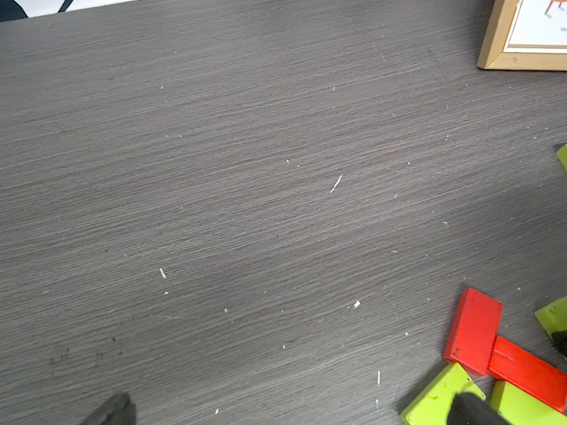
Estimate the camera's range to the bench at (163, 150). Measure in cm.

The depth is 35.8 cm.

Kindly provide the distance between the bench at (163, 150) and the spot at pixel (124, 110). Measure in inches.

Best guess: 3.0 in.

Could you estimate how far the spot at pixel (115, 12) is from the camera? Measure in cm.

Close to 46.6 cm.

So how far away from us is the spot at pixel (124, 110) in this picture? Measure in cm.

Roughly 38.5 cm from the viewpoint.

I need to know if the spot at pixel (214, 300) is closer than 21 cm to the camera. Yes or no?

no

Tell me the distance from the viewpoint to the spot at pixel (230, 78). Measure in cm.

Approximately 40.6 cm.

